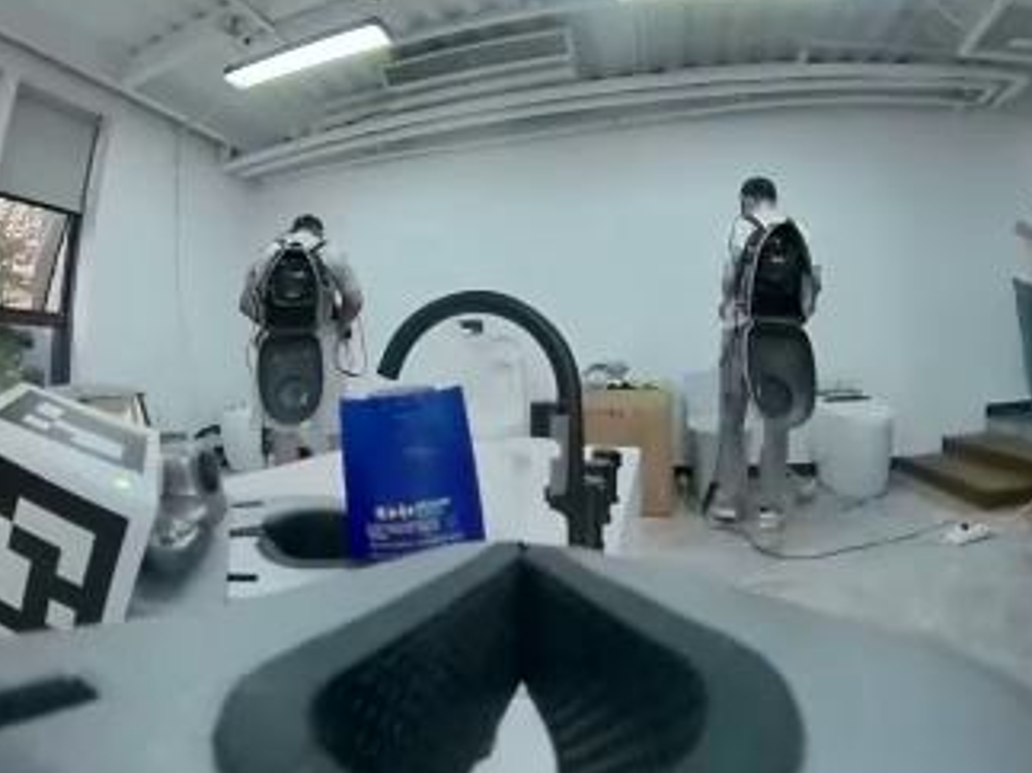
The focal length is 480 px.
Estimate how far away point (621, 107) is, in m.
3.136
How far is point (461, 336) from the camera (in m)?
3.424
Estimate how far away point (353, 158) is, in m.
3.686
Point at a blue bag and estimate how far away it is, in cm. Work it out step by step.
Location: (410, 467)
Opposite edges: (346, 481), (476, 462)
Size in the image = √((476 - 346)² + (481 - 462)²) = 131 px
True size ≈ 5.1 cm
Depth = focal length × true size / size in the image = 480 × 5.1 / 131 = 18.7 cm
